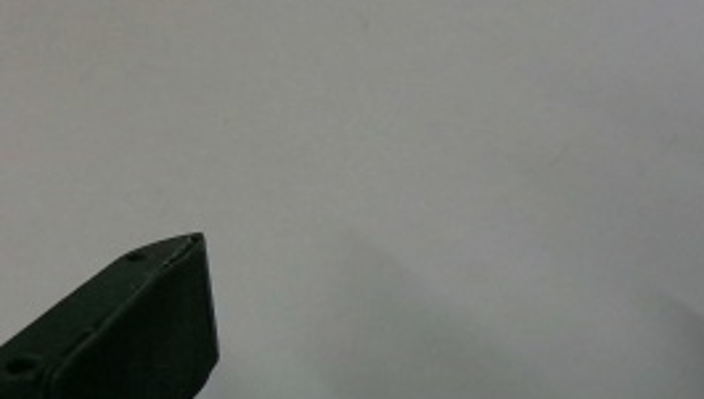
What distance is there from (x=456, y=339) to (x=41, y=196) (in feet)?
0.447

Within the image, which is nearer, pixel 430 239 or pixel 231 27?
pixel 430 239

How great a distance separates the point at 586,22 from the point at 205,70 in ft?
0.405

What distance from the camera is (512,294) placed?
0.451ft

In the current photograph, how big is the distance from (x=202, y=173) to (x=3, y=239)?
6.3 centimetres

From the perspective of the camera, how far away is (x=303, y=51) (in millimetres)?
193

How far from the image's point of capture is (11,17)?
9.41 inches

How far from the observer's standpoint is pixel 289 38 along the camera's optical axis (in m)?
0.197

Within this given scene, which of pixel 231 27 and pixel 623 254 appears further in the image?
pixel 231 27

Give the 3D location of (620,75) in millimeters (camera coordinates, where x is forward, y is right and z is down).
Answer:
(157, 77, -36)

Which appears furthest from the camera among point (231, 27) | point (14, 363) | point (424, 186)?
point (231, 27)

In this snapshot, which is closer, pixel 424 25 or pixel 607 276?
pixel 607 276

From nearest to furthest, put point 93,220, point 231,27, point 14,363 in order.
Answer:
point 14,363, point 93,220, point 231,27

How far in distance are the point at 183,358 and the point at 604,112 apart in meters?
0.124

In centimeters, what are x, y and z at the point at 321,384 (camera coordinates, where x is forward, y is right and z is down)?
(14.1, -0.7, 4.5)

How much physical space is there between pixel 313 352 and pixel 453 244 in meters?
0.045

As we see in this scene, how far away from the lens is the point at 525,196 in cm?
14.8

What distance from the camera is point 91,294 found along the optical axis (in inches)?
3.08

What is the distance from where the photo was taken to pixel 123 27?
0.719ft

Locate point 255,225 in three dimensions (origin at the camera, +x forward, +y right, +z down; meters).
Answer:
(0.167, -0.026, 0.008)

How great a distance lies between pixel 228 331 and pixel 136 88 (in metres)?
0.094

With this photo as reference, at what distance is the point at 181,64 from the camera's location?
0.203 metres

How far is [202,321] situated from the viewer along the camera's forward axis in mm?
95
